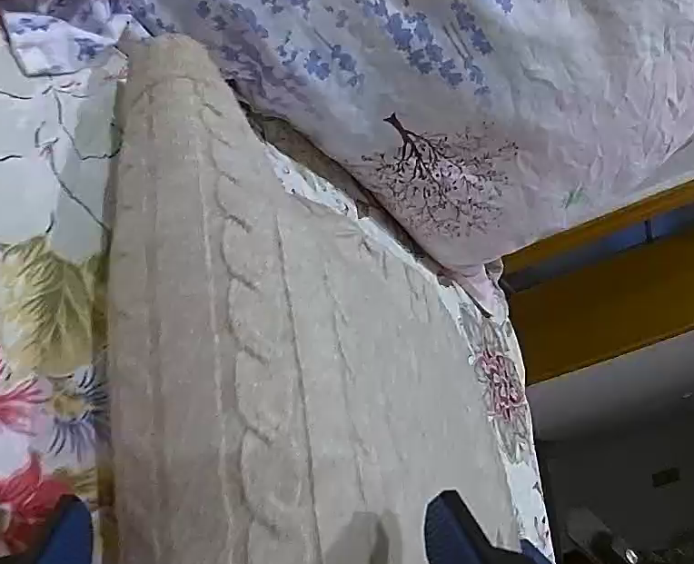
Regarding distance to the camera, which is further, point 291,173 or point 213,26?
point 291,173

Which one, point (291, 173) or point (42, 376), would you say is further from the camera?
point (291, 173)

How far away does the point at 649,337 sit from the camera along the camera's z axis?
1.543 m

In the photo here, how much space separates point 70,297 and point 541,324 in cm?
173.6

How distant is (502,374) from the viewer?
0.561 metres

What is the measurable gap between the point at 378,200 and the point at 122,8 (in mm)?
238

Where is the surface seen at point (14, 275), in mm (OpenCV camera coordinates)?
(-90, -4, 133)

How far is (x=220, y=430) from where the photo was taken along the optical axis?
113 millimetres

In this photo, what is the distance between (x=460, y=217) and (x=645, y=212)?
51.2cm

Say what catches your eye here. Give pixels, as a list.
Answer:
- beige cable-knit sweater (264, 407)

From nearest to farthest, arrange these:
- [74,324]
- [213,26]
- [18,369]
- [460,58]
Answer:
[18,369] → [74,324] → [213,26] → [460,58]

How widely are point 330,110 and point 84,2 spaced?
140 millimetres

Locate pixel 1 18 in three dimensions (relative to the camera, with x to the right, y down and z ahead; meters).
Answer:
(-0.119, -0.102, 0.159)

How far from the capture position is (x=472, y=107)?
0.303 meters

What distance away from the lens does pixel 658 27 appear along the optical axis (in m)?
0.285

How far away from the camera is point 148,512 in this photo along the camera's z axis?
0.108 meters

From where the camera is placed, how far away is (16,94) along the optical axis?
0.502ft

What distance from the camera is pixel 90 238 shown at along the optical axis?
0.163m
